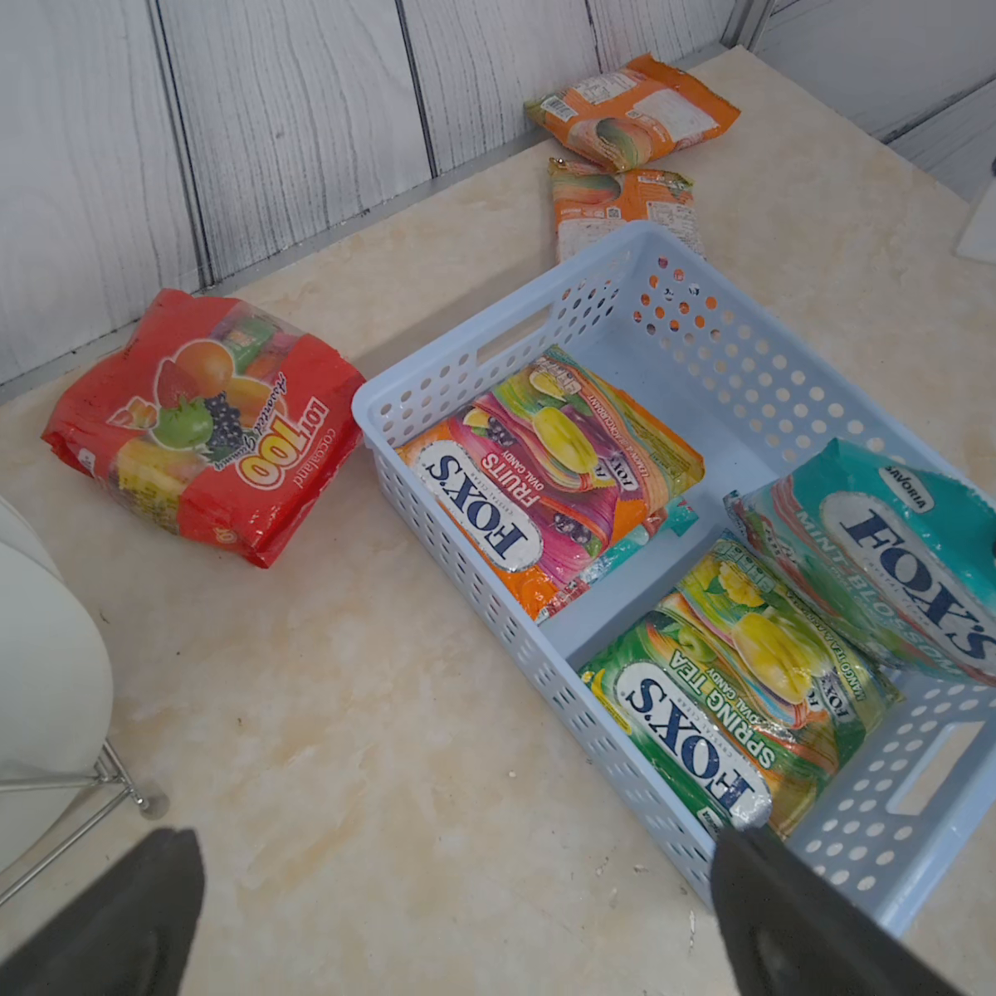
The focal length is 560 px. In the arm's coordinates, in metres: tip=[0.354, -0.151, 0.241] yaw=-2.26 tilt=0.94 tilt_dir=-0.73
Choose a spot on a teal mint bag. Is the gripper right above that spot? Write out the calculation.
Teal mint bag: at (877, 537)
Going straight down, the gripper lands at: (417, 831)
Offset right in the image ≈ 0.190 m
Offset up in the image ≈ 0.104 m
Image right, in the arm's axes = (cos(yaw), sin(yaw)) = (cos(-2.26), sin(-2.26)) = (-0.636, -0.772)
Image up, in the arm's axes = (-sin(yaw), cos(yaw)) = (0.772, -0.636)
Move = offset right * image right + offset up * image up = 0.190 * (-0.636, -0.772) + 0.104 * (0.772, -0.636) = (-0.041, -0.213) m
Goal = tip + move = (0.354, -0.151) + (-0.041, -0.213) = (0.313, -0.364) m
Length of the move = sqrt((-0.041)^2 + (-0.213)^2) = 0.217 m
Lined up (within 0.02 m)? 0.217 >= 0.02, so no
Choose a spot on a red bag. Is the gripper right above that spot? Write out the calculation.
Red bag: at (207, 423)
Going straight down, the gripper lands at: (417, 831)
Offset right in the image ≈ -0.129 m
Offset up in the image ≈ 0.204 m
Image right, in the arm's axes = (cos(yaw), sin(yaw)) = (cos(-2.26), sin(-2.26)) = (-0.636, -0.772)
Image up, in the arm's axes = (-sin(yaw), cos(yaw)) = (0.772, -0.636)
Move = offset right * image right + offset up * image up = -0.129 * (-0.636, -0.772) + 0.204 * (0.772, -0.636) = (0.240, -0.030) m
Goal = tip + move = (0.354, -0.151) + (0.240, -0.030) = (0.594, -0.181) m
Length of the move = sqrt(0.240^2 + (-0.030)^2) = 0.242 m
Lined up (within 0.02 m)? 0.242 >= 0.02, so no
